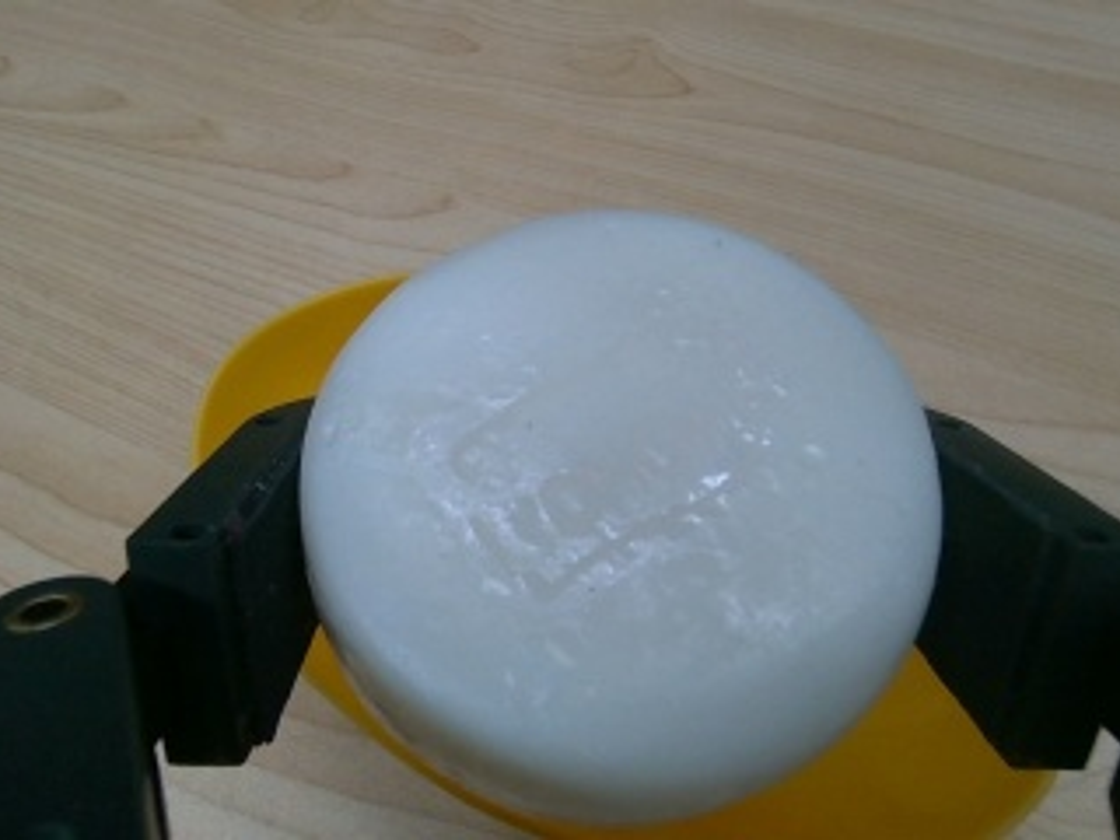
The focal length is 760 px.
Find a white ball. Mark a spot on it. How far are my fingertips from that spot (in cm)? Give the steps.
Where the fingertips would meet: pixel (594, 464), depth ≈ 11.2 cm
White ball: pixel (621, 463), depth ≈ 7.2 cm
Forward = object depth - fingertip depth = 7.2 - 11.2 = -4.0 cm
Right of the fingertips ≈ -0.1 cm
Down from the fingertips ≈ -0.2 cm
Distance = √(forward² + right² + down²) = √((-4.0)² + (-0.1)² + (-0.2)²) = 4.0 cm
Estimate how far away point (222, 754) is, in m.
0.069
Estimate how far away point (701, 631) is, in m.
0.066
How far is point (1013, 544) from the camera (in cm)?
7.1
